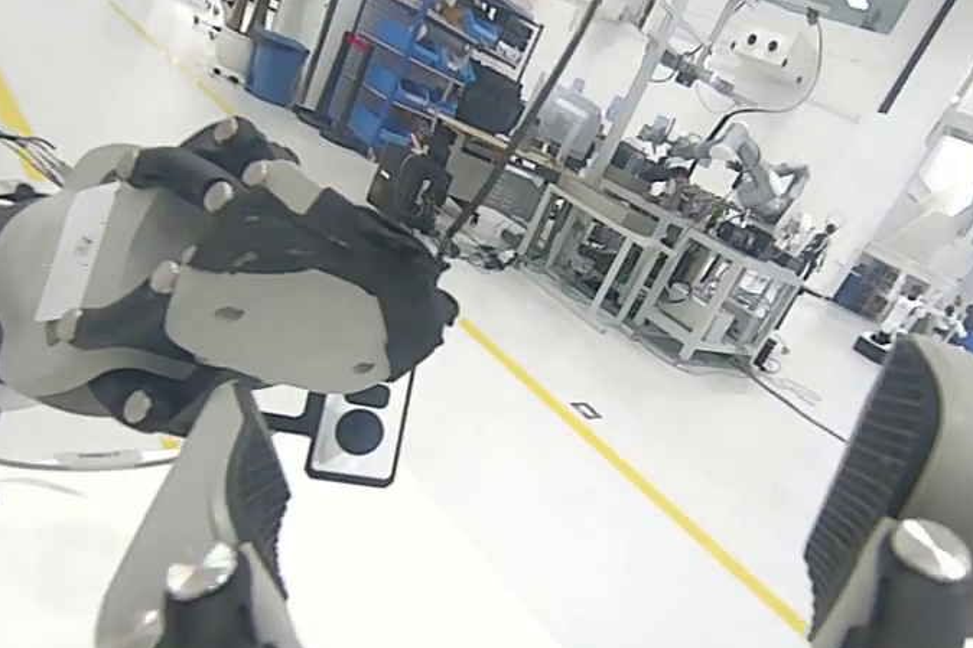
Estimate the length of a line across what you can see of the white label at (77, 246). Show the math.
Real size ≈ 3.9 cm
Edges: (54, 321), (96, 186)
Size in pixels = √((96 − 54)² + (321 − 186)²) = 141 px
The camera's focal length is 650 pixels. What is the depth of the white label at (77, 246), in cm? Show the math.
Distance = focal length × real size / size in pixels = 650 × 3.9 / 141 = 18.0 cm
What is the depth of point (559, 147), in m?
4.495
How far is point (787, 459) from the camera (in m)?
3.445
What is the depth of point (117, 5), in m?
5.016
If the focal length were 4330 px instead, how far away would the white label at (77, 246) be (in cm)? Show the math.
Distance = focal length × real size / size in pixels = 4330 × 3.9 / 141 = 119.8 cm
